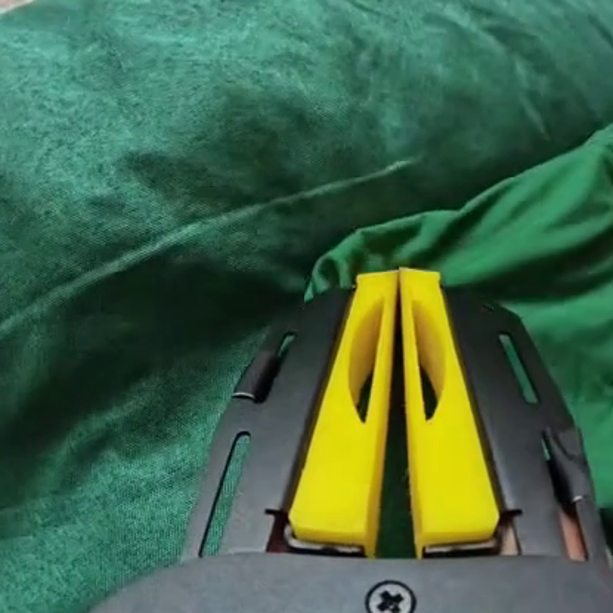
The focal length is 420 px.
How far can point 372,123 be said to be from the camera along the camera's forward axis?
9.25 inches

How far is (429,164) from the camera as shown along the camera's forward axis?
0.807 feet

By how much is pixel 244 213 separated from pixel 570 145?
272mm

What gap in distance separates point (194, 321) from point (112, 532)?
117 mm

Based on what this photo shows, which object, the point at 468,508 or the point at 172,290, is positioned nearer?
the point at 468,508

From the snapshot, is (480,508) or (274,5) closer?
(480,508)

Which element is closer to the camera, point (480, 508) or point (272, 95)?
point (480, 508)

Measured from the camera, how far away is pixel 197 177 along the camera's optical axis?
20.4cm

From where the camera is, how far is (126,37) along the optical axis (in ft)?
0.68

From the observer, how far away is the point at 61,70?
0.651 ft

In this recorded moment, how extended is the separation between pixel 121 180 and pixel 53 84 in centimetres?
8.1

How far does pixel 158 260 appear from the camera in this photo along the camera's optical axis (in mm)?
199

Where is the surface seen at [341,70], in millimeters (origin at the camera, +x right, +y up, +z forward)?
(16, 145, 232)

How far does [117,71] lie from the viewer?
20.2 cm

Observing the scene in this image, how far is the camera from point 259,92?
0.21m

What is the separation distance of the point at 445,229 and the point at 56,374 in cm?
22.7

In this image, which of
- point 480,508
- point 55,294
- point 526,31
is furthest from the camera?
point 526,31

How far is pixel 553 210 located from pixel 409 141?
105 mm

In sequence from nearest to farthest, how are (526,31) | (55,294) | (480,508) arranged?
(480,508) → (55,294) → (526,31)

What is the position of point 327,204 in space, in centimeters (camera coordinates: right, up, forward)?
(1.0, 5.7, 22.9)

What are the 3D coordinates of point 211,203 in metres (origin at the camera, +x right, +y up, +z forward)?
(-0.049, 0.051, 0.207)

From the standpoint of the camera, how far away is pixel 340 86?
0.756ft

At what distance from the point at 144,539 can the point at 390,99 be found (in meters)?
0.29
